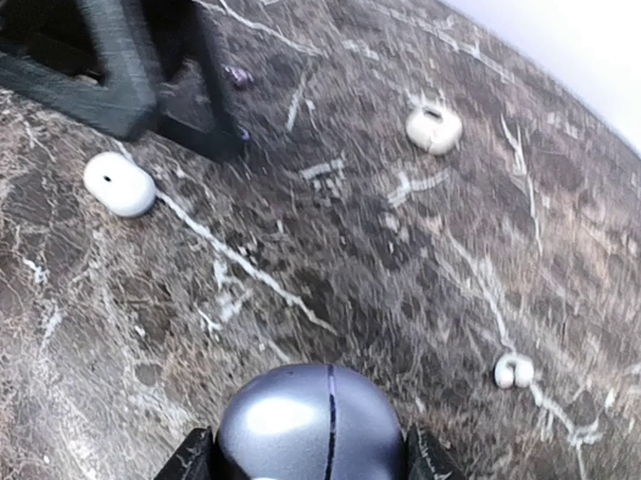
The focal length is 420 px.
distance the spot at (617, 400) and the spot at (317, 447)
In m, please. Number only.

0.295

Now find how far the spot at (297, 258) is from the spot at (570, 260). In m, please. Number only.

0.232

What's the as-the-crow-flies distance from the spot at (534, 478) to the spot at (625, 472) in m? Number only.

0.088

